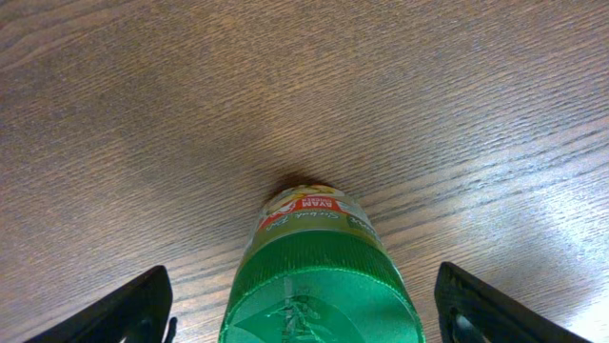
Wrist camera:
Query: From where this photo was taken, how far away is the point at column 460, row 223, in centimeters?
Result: The point at column 460, row 223 sits about 17.9 centimeters away.
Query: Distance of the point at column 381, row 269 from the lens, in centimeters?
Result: About 9.7 centimeters from the camera.
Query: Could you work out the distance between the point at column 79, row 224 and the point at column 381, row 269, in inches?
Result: Looks like 6.8 inches.
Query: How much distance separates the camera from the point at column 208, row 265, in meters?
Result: 0.183 meters or so.
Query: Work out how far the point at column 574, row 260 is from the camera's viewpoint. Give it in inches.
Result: Looks like 7.3 inches.
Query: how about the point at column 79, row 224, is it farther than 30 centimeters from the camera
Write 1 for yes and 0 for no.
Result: 0
